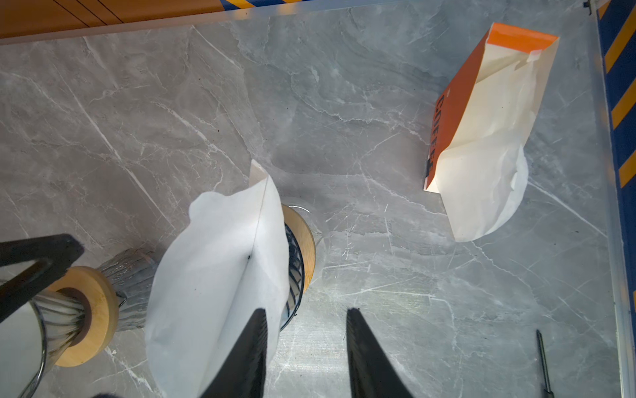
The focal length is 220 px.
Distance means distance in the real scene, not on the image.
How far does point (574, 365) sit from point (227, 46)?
2.114ft

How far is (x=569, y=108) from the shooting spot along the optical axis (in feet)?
0.991

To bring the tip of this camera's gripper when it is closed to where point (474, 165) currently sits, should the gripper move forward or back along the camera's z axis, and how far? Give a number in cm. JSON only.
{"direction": "forward", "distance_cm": 14.5}

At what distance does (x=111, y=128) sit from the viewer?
383mm

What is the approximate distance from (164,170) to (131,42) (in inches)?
8.93

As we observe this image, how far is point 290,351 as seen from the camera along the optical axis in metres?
0.322

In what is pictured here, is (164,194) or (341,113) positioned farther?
(164,194)

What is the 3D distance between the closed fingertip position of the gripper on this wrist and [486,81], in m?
0.241

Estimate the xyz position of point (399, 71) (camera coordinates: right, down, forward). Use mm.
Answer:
(133, -170, 334)

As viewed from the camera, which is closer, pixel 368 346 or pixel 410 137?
pixel 368 346

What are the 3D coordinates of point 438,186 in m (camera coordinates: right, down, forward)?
(0.171, -0.008, 0.299)

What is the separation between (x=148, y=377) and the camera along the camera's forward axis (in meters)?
0.344

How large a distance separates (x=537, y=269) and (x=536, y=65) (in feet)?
0.804

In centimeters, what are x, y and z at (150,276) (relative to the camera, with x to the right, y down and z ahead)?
(-22.6, 11.1, 31.5)

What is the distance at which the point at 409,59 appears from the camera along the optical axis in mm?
333

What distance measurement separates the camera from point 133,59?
1.272 ft

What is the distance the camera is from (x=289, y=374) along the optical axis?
1.048 ft

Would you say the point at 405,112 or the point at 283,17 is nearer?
the point at 405,112

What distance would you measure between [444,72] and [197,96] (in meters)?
0.385

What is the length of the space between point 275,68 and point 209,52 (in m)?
0.119

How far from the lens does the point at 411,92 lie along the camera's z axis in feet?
1.081

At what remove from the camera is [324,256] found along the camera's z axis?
327mm

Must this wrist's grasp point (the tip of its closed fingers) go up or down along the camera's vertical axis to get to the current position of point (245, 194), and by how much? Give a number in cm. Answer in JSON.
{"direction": "up", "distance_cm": 4.9}

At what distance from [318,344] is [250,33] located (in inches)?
18.24

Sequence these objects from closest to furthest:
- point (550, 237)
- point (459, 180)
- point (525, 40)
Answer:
1. point (525, 40)
2. point (459, 180)
3. point (550, 237)

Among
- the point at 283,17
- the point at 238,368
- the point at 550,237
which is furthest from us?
the point at 283,17

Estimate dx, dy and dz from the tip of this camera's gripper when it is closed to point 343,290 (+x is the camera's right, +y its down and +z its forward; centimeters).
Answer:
(4.8, 8.0, 22.6)
